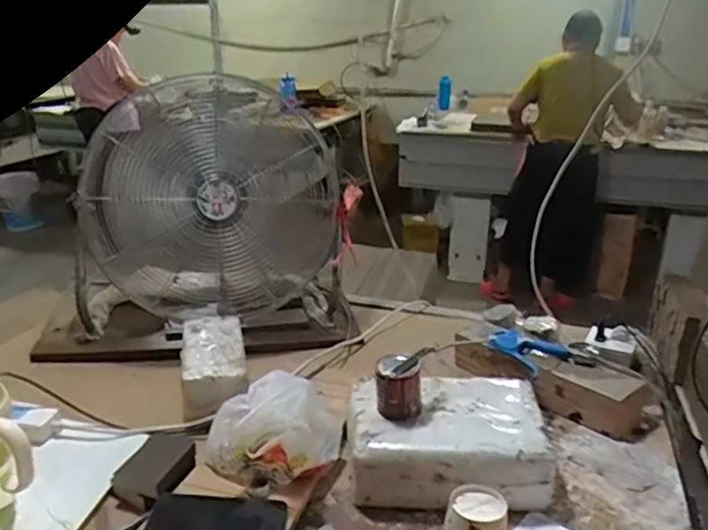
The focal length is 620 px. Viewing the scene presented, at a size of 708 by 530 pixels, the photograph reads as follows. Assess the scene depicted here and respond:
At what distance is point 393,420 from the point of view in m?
0.867

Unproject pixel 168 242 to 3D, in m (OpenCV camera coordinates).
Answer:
(-0.361, -0.043, 1.196)

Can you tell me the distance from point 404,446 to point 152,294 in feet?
2.077

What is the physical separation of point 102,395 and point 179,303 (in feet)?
0.725

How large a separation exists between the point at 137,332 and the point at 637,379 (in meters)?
1.052

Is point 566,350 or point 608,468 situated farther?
point 566,350

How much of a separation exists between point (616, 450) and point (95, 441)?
2.639 feet

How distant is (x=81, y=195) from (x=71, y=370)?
0.328 meters

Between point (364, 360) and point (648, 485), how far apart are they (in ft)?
1.750

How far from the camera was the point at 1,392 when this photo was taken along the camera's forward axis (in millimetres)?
766

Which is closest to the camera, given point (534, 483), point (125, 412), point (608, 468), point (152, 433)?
point (534, 483)

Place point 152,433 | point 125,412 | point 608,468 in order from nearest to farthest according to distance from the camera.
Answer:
point 608,468
point 152,433
point 125,412

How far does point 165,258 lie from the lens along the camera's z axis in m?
1.213

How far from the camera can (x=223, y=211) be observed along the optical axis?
1165 millimetres

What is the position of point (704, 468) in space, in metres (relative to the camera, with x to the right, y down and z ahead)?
(1.055, 0.612, 1.847)

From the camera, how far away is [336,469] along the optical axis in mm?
927

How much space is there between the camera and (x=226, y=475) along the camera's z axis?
0.858m

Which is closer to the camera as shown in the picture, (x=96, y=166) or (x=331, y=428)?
(x=331, y=428)

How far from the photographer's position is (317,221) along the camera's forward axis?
53.43 inches

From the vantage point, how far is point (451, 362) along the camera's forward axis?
1199 mm

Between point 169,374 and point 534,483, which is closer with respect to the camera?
point 534,483

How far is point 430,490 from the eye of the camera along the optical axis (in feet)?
2.668

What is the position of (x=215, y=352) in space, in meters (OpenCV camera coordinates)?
(-0.236, 0.149, 1.050)
